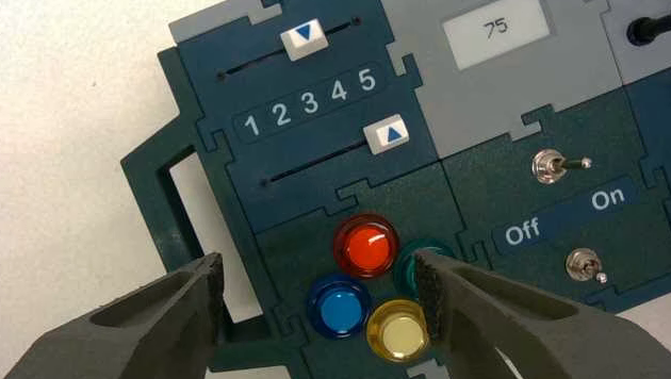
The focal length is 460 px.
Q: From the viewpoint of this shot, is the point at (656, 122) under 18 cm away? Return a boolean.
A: False
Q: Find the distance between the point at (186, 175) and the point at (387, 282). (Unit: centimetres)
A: roughly 13.3 cm
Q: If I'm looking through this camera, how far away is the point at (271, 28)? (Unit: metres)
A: Around 0.221 m.
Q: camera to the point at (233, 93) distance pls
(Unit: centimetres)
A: Depth: 22.1 cm.
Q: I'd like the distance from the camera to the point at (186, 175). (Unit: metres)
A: About 0.272 m.
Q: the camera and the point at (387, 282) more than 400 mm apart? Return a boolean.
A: False
